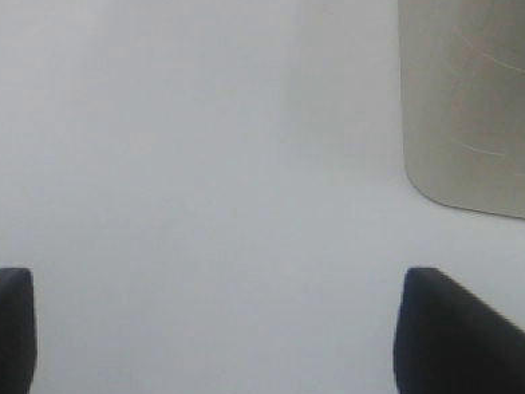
Q: For the next grasp on the beige bin at (517, 99), shift left or shift right? Format: JSON
A: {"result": "right"}
Q: What's the depth to the beige bin at (517, 99)? Use millimeters. Format: JSON
A: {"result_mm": 353}
